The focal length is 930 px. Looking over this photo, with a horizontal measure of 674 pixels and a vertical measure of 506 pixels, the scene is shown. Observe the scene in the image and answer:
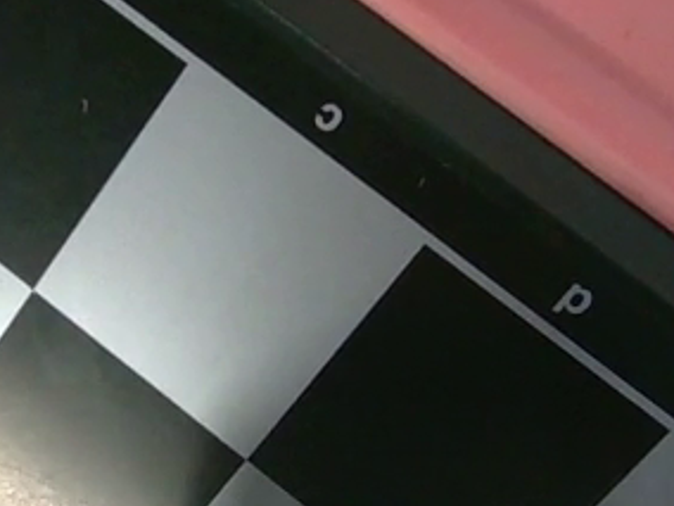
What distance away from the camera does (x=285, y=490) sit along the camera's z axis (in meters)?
0.106

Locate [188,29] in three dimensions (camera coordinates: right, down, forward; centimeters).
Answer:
(-1.6, -2.4, 10.0)

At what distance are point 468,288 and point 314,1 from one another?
0.034 meters

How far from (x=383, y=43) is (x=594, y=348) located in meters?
0.038

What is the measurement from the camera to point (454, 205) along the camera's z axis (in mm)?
100

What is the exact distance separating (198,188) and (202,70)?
13 millimetres

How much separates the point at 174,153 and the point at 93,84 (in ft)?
0.039

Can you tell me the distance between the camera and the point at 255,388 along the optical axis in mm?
104

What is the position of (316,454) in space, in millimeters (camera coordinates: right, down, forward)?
(-2, 23, 105)

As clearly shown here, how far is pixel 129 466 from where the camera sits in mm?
107

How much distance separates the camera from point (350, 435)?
10.4cm

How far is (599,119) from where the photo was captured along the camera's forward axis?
0.103 meters

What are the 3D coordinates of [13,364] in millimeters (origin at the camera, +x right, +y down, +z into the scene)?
(-39, 13, 106)

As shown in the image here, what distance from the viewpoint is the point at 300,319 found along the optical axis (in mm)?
103

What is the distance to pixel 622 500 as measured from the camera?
0.103 meters

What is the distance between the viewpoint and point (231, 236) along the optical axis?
4.02 inches

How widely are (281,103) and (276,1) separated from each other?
0.011m
